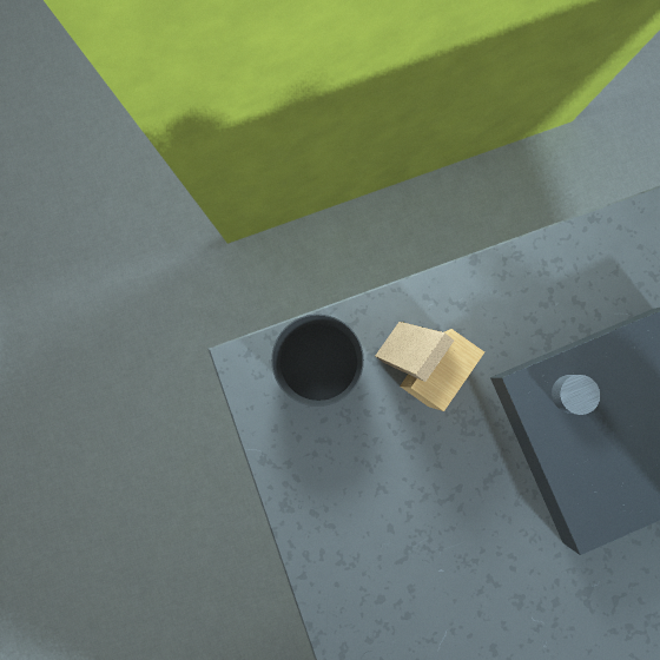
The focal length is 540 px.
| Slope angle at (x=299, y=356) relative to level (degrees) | 0 |
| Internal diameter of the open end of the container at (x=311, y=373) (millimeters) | 81 |
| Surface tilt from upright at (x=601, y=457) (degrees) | 90 |
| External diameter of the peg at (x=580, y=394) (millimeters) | 36 |
